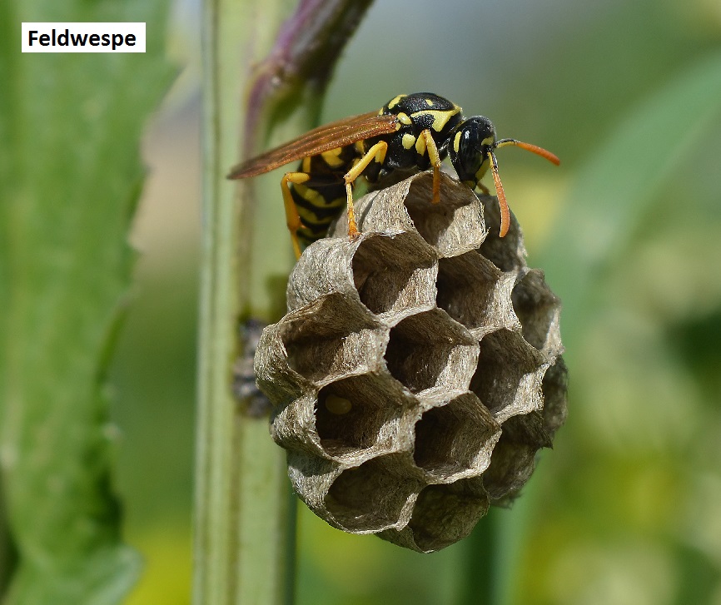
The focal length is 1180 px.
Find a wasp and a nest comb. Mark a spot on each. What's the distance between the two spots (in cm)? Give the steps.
Wasp: pixel (378, 157), depth ≈ 7.4 cm
Nest comb: pixel (415, 366), depth ≈ 7.1 cm
Offset across the image ≈ 1.3 cm
Depth offset = 7.4 − 7.1 = 0.3 cm
Distance = √(offset across the image² + depth offset²) = √(1.3² + 0.3²) = 1.3 cm
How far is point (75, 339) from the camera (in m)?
0.077
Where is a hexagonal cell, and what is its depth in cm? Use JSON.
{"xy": [331, 339], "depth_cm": 6.8}
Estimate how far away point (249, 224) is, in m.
0.066
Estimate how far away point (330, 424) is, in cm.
7.0
